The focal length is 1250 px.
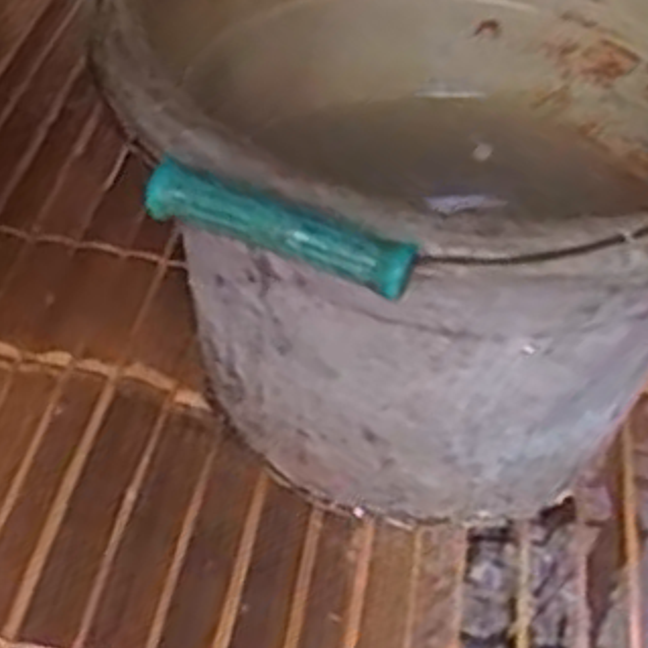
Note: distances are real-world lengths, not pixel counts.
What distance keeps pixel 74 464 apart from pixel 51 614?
7.7 centimetres

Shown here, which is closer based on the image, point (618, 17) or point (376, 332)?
point (376, 332)

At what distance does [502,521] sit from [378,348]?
0.405ft

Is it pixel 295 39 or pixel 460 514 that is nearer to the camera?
pixel 460 514

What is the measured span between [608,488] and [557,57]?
7.82 inches

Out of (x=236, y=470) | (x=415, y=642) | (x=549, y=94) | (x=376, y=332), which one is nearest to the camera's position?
(x=376, y=332)

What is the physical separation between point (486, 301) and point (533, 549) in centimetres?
15.8

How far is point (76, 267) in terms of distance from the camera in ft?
2.015

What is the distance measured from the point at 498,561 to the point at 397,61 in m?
0.247

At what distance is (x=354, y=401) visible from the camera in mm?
459

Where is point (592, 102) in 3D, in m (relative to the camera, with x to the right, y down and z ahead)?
(0.125, -0.104, 0.585)

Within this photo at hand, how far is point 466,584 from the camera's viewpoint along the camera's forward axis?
49.9cm

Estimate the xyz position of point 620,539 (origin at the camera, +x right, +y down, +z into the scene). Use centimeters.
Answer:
(12.3, 8.9, 52.8)

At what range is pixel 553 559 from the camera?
51.1 cm

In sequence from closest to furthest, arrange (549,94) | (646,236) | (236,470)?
(646,236)
(236,470)
(549,94)

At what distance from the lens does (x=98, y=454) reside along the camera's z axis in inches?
20.92

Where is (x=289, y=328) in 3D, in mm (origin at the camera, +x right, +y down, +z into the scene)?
(-12, 1, 442)

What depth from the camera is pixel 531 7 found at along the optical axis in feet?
1.896

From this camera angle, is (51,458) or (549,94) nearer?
(51,458)

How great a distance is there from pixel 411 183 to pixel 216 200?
27.3cm

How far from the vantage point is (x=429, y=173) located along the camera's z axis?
1.954ft

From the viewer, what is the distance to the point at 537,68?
58.9cm

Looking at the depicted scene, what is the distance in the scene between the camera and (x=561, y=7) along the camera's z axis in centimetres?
57.7
